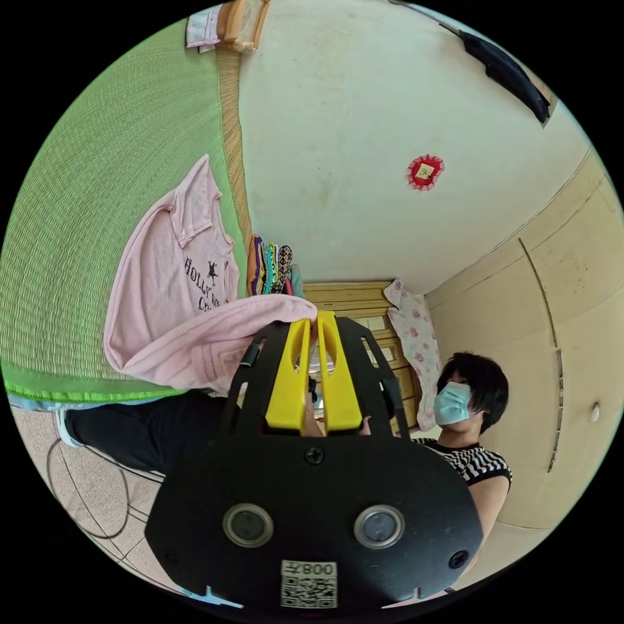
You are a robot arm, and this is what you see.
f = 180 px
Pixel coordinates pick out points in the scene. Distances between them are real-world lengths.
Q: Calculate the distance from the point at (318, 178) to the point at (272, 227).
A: Approx. 0.480 m
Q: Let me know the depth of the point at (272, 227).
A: Approx. 1.173 m
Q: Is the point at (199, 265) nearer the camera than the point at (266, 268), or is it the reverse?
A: The point at (199, 265)
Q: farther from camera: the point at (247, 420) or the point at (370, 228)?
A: The point at (370, 228)
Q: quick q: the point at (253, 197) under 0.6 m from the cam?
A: Nope
